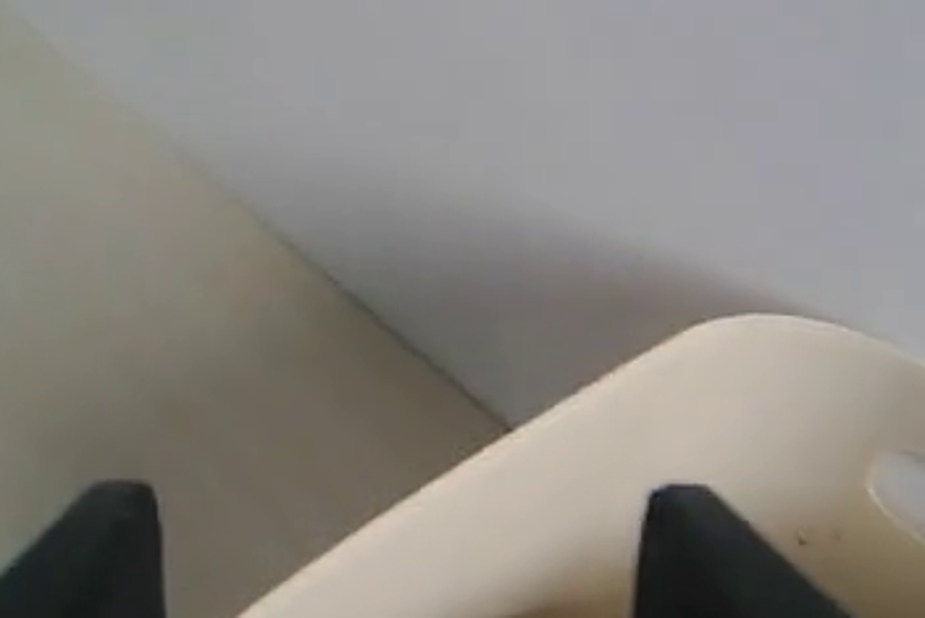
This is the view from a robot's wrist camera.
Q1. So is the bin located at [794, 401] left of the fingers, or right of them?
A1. Looks like right.

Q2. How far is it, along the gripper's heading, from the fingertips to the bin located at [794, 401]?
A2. 23.4cm.

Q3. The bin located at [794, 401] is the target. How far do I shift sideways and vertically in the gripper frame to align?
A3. You'd move 11.8cm to the right and 10.9cm down.

